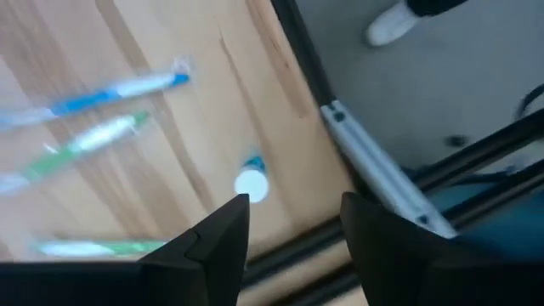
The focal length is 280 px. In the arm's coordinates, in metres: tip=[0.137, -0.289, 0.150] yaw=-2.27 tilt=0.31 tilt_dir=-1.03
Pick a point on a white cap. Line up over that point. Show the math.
White cap: pixel (252, 181)
Where the gripper would land: (268, 165)
Offset right in the image ≈ -0.017 m
Offset up in the image ≈ -0.003 m
Image right, in the arm's axes = (cos(yaw), sin(yaw)) = (cos(-2.27), sin(-2.27)) = (-0.644, -0.765)
Image up, in the arm's axes = (-sin(yaw), cos(yaw)) = (0.765, -0.644)
Move = offset right · image right + offset up · image up = -0.017 · (-0.644, -0.765) + (-0.003) · (0.765, -0.644) = (0.009, 0.015) m
Goal = tip + move = (0.137, -0.289) + (0.009, 0.015) = (0.146, -0.274) m
Distance to move = √(0.009² + 0.015²) = 0.017 m
Lined up to begin with (within 0.02 m)? 0.017 < 0.02, so yes
